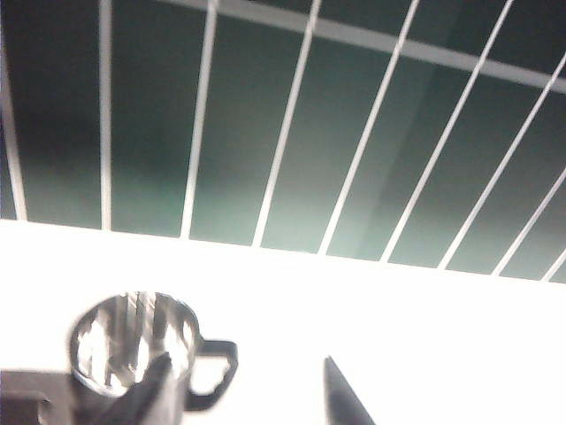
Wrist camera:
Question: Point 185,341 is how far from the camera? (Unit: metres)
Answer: about 0.289 m

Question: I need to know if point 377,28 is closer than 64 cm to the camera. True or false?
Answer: true

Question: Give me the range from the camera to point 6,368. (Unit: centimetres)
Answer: about 33.1 cm

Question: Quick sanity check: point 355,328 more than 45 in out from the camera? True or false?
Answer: false

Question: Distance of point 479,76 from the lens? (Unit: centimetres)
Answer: about 35.9 cm

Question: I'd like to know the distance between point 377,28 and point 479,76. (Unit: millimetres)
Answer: about 107 mm

